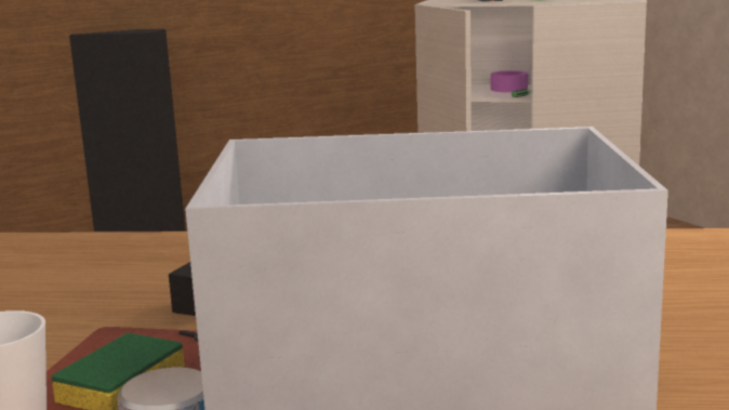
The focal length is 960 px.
Measure how much further back the sponge at (x=113, y=371) is relative to the surface at (x=618, y=327). Round it. Estimated 14 cm.
The cup at (x=0, y=381): less than 39 cm from camera? no
Determine the distance from the can at (x=162, y=405) to the sponge at (x=113, y=371). Round it. Estimated: 11 cm.
What's the spatial distance between the cup at (x=0, y=381) and the surface at (x=485, y=227)? Round it. That's roughly 42 cm.
If you measured from the camera, how much farther would the surface at (x=465, y=21) be than the can at (x=162, y=405)? Round it. Looks like 158 cm.
Tell me the distance from the viewpoint to the surface at (x=508, y=140). Round it. 100 cm or so.
